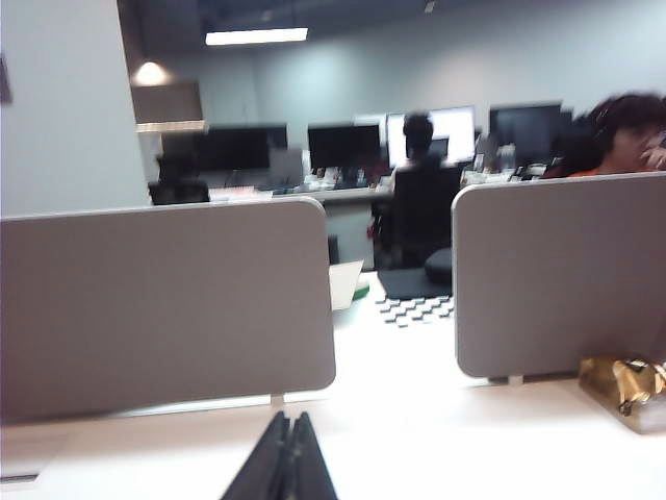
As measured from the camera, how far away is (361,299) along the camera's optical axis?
128.1cm

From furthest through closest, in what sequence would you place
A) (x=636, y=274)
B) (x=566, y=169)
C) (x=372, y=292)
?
(x=566, y=169) > (x=372, y=292) > (x=636, y=274)

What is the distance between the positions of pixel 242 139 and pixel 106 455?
3717 millimetres

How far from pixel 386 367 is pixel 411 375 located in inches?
2.21

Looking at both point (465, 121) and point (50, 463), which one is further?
point (465, 121)

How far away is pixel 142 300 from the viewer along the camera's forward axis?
71.5cm

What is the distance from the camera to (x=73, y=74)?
2171mm

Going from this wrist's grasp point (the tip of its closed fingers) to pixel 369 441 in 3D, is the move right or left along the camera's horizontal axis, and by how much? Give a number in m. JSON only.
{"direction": "right", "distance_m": 0.054}

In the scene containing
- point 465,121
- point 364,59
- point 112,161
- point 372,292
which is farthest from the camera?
point 364,59

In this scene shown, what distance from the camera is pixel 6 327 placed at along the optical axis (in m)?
0.71

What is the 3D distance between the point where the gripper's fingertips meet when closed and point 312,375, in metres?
0.70

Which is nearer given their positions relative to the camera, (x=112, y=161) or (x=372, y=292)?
(x=372, y=292)

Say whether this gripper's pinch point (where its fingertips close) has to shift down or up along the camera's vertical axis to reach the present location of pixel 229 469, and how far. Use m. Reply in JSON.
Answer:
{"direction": "down", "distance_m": 0.262}

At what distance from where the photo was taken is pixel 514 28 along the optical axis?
517.1 centimetres

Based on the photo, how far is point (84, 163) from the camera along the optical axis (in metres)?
2.24

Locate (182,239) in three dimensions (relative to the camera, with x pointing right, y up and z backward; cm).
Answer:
(-22.9, 1.4, -69.3)

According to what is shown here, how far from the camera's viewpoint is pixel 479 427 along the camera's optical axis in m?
0.70

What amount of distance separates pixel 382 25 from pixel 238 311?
5643mm

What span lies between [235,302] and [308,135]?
3573 mm

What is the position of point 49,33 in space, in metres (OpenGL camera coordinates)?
(-1.269, 0.940, -2.075)

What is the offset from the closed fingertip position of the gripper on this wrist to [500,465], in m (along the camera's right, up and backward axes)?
(0.220, -0.246, -0.528)

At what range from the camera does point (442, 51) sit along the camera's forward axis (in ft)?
18.00

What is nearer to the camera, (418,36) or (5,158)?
(5,158)

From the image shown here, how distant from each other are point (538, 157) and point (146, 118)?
4.36m

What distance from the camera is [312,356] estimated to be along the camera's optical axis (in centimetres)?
76.3

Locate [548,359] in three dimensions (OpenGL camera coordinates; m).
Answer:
(0.355, -0.188, -0.805)

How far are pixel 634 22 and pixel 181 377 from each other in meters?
5.66
